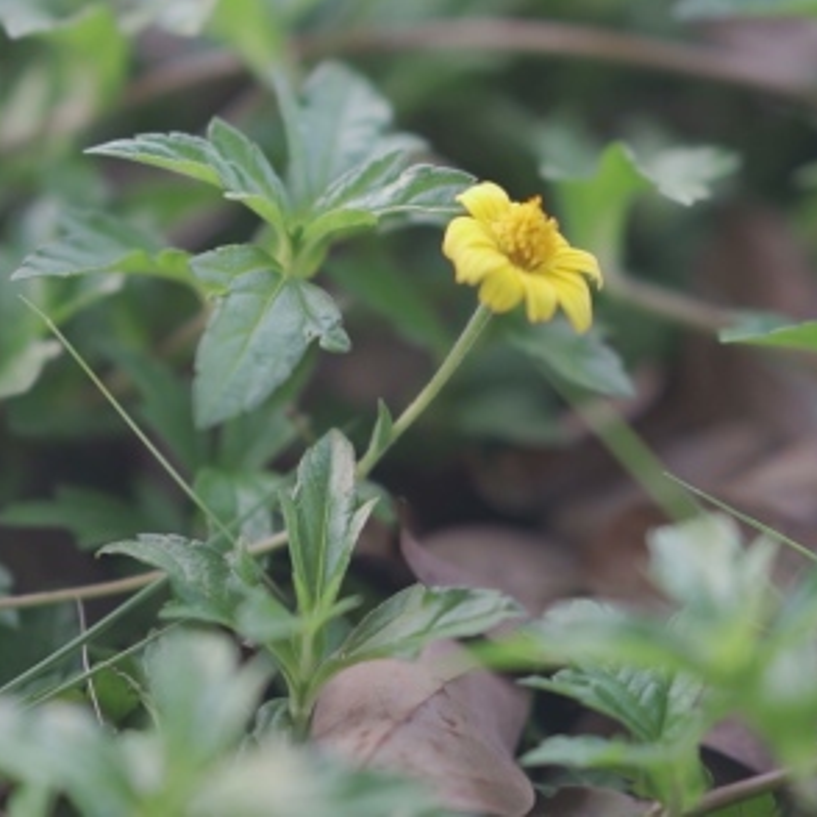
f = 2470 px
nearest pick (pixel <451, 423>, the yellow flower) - The yellow flower.
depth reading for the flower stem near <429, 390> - 13.6 inches.
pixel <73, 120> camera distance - 18.1 inches.
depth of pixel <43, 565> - 15.8 inches.
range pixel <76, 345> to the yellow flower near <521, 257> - 3.4 inches.
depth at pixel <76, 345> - 15.9 inches.
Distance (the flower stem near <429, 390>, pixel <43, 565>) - 3.4 inches.
